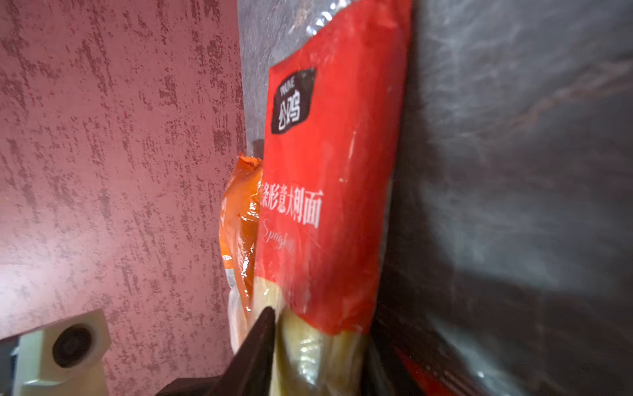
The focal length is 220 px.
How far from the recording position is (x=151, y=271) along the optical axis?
0.422 metres

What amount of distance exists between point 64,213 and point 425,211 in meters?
0.501

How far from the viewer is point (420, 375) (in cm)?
8.4

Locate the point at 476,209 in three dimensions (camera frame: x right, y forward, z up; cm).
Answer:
(4.8, 6.5, -0.5)

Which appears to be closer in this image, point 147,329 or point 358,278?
point 358,278

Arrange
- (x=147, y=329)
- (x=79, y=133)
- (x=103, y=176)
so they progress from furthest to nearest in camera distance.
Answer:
1. (x=147, y=329)
2. (x=103, y=176)
3. (x=79, y=133)

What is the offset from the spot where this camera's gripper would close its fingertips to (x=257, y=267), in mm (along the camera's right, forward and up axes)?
(-28, 23, 13)

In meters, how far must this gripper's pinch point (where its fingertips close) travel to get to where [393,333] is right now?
0.040

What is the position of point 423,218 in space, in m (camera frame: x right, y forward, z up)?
(0.041, 0.081, -0.009)

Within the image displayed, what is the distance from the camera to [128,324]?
1.398 ft

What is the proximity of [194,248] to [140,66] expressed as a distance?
305mm

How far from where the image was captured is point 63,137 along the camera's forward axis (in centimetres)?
32.4

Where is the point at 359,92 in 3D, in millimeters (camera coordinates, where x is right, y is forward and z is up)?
(14, 69, 29)

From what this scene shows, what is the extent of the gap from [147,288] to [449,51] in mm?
548

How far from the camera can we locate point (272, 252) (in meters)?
0.102

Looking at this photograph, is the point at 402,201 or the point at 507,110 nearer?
the point at 507,110

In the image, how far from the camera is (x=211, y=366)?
1.750ft

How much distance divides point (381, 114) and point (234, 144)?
16.03 inches

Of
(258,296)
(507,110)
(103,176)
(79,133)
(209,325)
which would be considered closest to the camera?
(507,110)

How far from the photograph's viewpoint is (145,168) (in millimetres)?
377

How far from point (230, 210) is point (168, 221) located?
293 millimetres

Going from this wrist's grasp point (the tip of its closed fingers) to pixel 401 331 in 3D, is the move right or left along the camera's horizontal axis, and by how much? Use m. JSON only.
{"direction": "right", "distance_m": 0.040}

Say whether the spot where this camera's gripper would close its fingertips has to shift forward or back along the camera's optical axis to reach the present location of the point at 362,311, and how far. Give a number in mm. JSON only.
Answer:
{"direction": "back", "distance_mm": 20}

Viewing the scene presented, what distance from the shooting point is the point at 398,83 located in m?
0.071

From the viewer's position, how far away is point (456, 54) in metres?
0.065

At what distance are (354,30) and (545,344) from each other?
0.310 feet

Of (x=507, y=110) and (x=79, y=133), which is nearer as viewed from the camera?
(x=507, y=110)
